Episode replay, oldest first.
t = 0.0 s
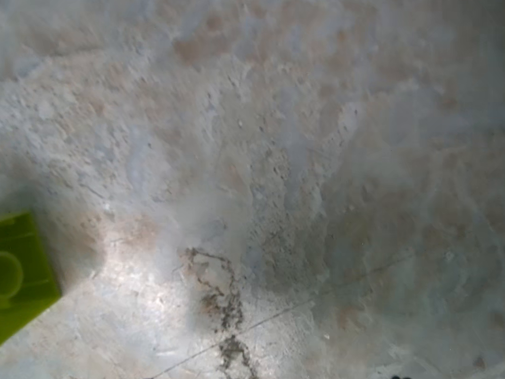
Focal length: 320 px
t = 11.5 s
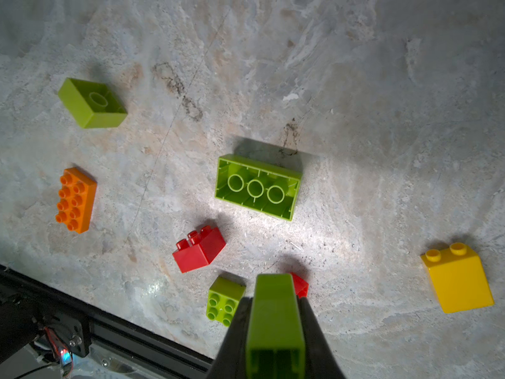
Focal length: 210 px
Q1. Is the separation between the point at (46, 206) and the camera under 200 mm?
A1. no

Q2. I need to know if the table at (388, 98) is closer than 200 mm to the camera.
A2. yes

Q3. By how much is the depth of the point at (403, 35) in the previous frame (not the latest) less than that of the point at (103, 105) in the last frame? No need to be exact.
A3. 96 mm

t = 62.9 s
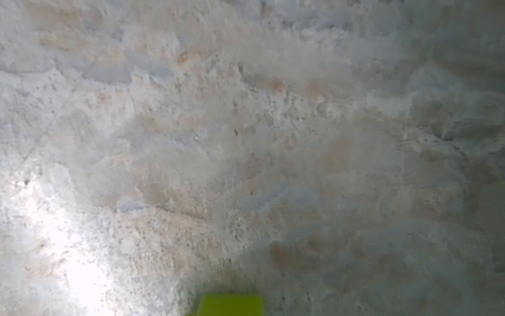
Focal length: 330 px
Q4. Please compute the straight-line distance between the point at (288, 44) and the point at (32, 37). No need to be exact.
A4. 73 mm

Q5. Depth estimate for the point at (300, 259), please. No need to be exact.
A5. 107 mm

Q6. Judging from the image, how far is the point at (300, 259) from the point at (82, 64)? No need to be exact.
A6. 86 mm

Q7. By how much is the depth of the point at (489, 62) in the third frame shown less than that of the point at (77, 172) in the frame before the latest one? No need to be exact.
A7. 137 mm

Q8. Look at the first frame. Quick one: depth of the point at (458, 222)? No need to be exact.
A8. 109 mm

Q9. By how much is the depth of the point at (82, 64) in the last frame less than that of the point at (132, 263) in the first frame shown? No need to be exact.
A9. 23 mm

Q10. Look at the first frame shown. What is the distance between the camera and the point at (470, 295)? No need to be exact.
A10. 113 mm

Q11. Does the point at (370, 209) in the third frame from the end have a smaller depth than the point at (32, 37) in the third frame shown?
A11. no

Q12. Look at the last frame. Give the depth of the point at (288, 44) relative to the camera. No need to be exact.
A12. 96 mm

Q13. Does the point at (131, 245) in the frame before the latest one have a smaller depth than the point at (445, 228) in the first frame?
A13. no

